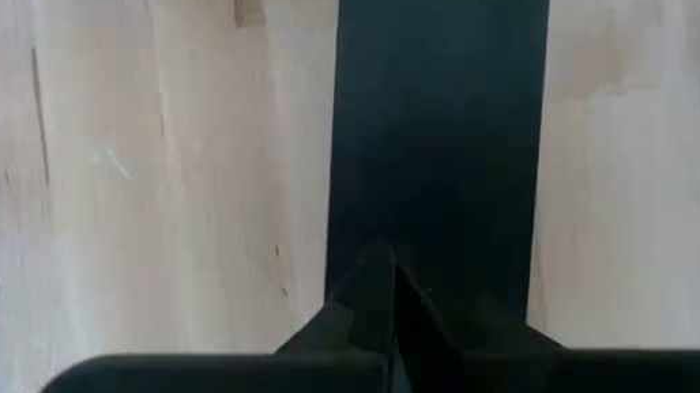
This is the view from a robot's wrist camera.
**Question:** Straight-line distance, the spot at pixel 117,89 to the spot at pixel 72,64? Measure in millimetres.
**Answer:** 20

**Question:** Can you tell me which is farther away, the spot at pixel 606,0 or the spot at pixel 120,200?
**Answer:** spot at pixel 120,200

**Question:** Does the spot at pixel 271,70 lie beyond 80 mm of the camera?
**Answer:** yes

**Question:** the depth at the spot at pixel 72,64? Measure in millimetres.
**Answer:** 164

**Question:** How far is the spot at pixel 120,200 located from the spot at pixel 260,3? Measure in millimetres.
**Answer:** 89

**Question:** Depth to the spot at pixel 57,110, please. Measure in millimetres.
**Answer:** 166

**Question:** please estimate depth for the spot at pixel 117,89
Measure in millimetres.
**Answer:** 163

